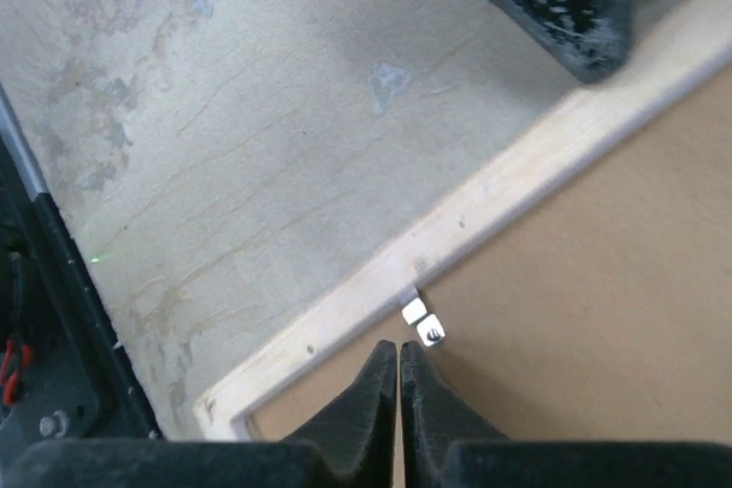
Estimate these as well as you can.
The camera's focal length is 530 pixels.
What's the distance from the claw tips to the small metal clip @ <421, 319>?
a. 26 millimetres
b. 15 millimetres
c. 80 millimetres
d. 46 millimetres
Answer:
b. 15 millimetres
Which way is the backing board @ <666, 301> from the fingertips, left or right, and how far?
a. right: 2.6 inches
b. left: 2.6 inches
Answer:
a. right: 2.6 inches
